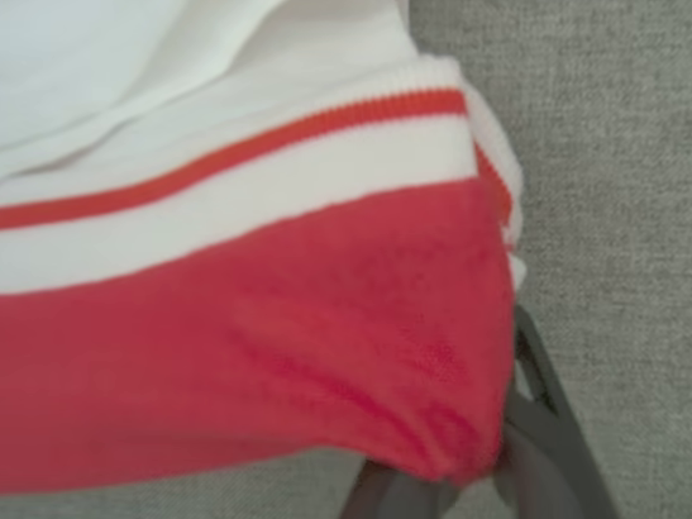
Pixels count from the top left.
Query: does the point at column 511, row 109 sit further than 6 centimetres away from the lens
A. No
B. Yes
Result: B. Yes
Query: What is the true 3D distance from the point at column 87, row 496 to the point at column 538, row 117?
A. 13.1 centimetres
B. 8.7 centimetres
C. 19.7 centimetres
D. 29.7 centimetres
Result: A. 13.1 centimetres
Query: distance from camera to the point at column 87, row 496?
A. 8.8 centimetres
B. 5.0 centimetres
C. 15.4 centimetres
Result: C. 15.4 centimetres
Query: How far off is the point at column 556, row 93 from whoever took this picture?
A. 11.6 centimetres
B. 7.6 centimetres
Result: A. 11.6 centimetres
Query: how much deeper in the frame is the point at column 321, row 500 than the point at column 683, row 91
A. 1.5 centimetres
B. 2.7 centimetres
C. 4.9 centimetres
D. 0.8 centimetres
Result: B. 2.7 centimetres
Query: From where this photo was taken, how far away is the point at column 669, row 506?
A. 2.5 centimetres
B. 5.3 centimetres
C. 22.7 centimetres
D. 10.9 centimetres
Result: D. 10.9 centimetres
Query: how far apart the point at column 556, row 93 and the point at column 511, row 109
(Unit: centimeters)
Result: 0.9 centimetres.
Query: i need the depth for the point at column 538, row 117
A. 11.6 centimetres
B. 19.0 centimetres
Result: A. 11.6 centimetres
